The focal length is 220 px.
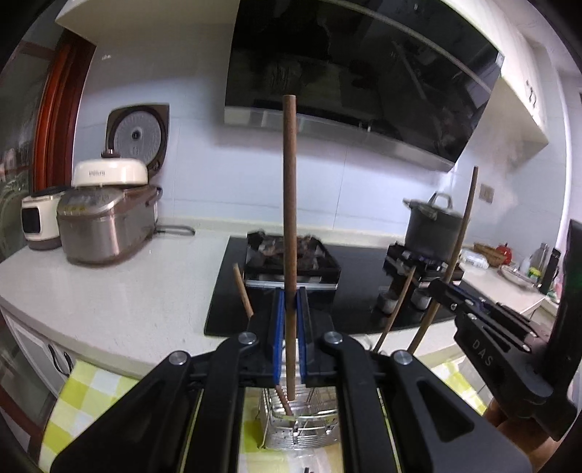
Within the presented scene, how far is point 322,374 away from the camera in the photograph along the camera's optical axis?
0.067 metres

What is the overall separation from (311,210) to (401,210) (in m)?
0.408

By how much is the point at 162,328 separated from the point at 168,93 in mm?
760

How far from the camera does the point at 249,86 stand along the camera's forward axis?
51.7 cm

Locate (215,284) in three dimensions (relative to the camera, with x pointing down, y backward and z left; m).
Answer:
(0.095, -0.450, 0.158)

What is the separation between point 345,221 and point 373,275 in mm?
322

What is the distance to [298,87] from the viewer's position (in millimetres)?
529

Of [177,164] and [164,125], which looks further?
[177,164]

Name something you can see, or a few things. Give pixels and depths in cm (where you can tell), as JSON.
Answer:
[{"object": "white counter", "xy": [127, 290], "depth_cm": 36.1}, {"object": "upright dark wooden chopstick", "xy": [290, 203], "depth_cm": 11.2}, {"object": "slanted chopstick", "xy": [459, 236]}, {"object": "wire utensil basket", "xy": [313, 432]}, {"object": "yellow checked tablecloth", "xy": [90, 385]}]

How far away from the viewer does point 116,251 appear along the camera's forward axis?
419 mm

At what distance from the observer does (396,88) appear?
0.518m

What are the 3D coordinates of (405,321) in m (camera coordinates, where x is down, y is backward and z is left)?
(0.166, -0.392, -0.233)

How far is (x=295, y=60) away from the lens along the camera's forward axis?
0.464 metres

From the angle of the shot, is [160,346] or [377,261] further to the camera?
[377,261]

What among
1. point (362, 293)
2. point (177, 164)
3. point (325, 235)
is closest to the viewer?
point (362, 293)

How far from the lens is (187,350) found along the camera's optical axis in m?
0.270

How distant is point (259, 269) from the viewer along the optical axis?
451 mm

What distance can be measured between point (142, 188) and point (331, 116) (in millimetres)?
587
